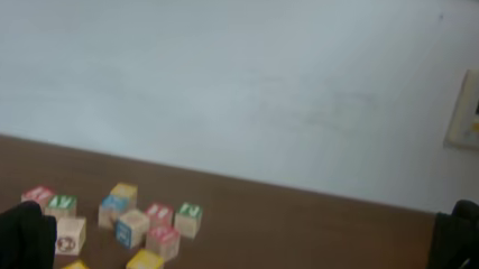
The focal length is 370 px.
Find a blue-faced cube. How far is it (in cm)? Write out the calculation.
Pixel: (134, 222)
Endpoints: (117, 221), (144, 234)
Apparent size = √((144 - 117)² + (234 - 221)²) = 30 px
Real size ≈ 3.8 cm
Depth = focal length × real size / apparent size = 370 × 3.8 / 30 = 46.9 cm
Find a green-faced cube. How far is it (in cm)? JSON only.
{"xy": [186, 224], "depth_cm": 48.7}
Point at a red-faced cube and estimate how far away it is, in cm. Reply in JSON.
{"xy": [164, 237], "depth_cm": 43.9}
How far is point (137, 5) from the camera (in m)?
0.613
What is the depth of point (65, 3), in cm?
62.5
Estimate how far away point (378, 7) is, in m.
0.577
